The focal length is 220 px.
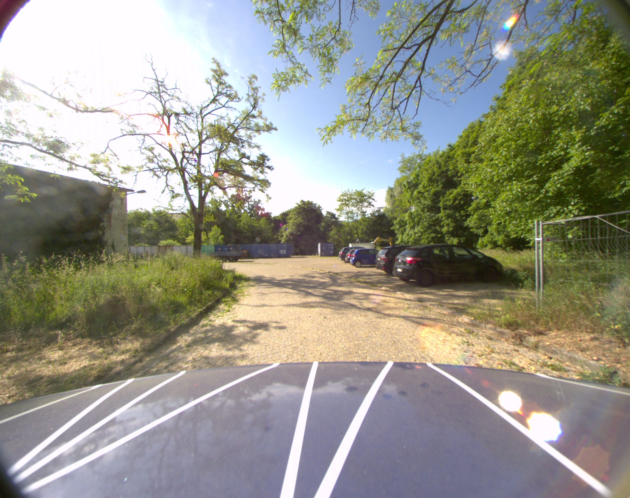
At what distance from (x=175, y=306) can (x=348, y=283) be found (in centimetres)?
723

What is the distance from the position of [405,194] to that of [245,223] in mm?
43218

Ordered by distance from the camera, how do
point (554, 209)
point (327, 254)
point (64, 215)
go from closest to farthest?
point (554, 209) → point (64, 215) → point (327, 254)

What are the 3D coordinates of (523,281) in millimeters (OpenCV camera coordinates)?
(7375, 1083, 7871)

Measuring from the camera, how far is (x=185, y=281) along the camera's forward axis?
6.60m

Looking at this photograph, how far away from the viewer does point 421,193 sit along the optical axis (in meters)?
32.4

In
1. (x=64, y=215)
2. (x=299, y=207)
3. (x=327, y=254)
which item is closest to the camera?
(x=64, y=215)

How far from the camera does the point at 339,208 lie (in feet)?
174

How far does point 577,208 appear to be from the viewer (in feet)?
36.0

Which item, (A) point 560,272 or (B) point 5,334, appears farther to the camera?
(A) point 560,272

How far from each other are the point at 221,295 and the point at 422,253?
309 inches

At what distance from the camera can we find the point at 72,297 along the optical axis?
507cm

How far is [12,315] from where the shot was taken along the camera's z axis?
4.21 meters

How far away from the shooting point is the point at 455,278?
865 cm

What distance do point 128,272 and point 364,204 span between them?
5444cm

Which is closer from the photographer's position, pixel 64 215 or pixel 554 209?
pixel 554 209

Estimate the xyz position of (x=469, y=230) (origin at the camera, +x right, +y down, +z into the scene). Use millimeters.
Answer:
(17122, -2392, 24760)

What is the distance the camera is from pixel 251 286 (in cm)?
1082

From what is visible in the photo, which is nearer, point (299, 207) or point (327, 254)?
point (327, 254)

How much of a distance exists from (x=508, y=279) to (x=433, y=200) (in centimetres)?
2334

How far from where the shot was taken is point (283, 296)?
8.14 meters

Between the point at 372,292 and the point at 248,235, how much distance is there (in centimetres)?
5624

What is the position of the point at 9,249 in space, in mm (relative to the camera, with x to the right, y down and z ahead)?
(-12506, -66, 9030)
